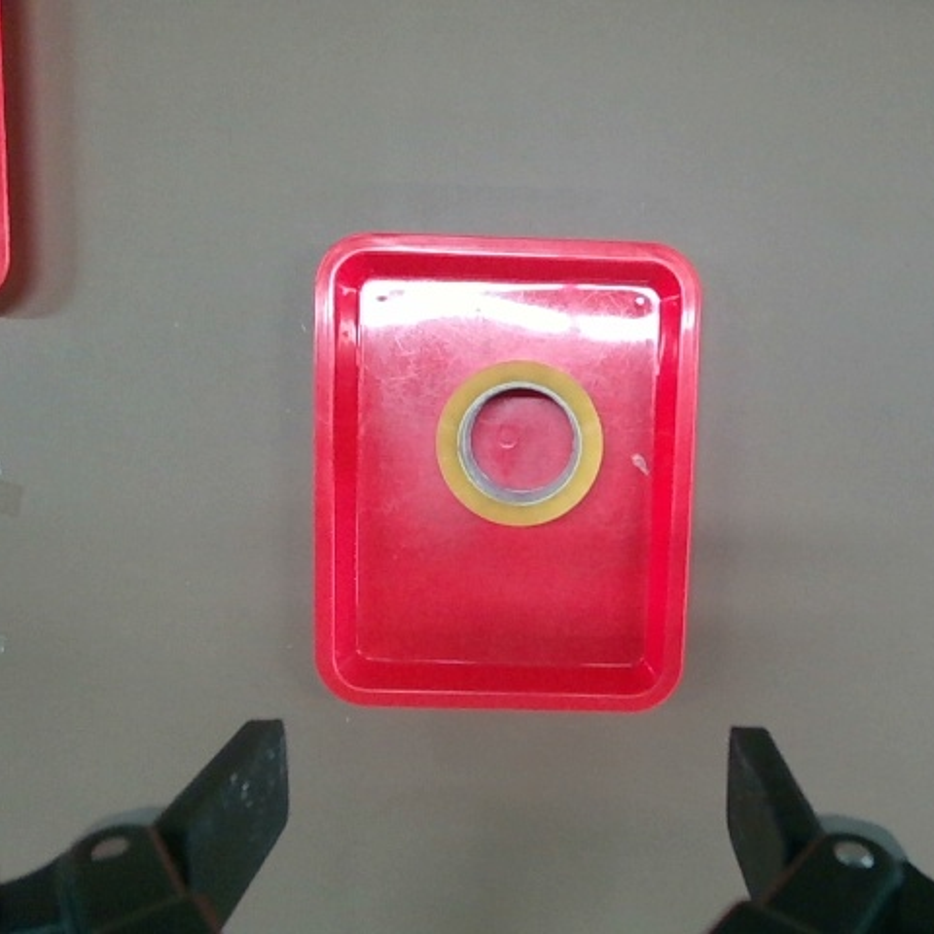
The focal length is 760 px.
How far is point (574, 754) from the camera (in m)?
0.577
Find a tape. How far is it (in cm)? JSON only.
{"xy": [520, 442], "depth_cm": 55.3}
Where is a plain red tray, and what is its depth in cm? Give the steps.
Pixel: (345, 485)
Edges: (497, 709), (510, 240)
Apparent size = sqrt((510 - 497)^2 + (709 - 240)^2) = 469 px
Real size: about 33.1 cm
Distance = focal length * real size / apparent size = 760 * 33.1 / 469 = 53.6 cm
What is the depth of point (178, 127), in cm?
52.8
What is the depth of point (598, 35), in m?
0.528
